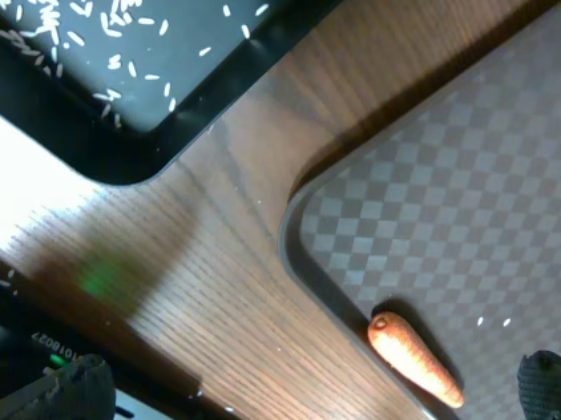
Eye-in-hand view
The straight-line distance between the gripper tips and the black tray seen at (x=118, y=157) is 14.9 cm.
